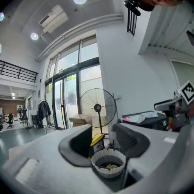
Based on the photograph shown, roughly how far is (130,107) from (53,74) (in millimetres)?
3736

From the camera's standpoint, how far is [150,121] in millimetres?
482

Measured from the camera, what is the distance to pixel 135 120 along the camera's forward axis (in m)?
0.556

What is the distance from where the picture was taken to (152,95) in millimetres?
1035

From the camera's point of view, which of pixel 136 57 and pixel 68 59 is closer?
pixel 136 57

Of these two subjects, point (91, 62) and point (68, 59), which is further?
point (68, 59)

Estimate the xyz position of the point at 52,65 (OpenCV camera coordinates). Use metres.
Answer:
(-2.897, -2.013, 2.907)

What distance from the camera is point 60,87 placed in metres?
2.326

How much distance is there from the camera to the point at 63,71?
226.7 cm

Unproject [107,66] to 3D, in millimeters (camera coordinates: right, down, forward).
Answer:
(272, -825, 1421)

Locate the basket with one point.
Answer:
[108,166]

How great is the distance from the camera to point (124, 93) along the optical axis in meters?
1.268

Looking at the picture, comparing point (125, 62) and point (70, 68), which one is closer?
point (125, 62)

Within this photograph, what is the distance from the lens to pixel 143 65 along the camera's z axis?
111.7cm

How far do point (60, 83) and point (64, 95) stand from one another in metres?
0.651

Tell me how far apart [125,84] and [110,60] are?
799mm

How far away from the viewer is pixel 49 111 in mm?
2399

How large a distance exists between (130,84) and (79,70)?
183.8cm
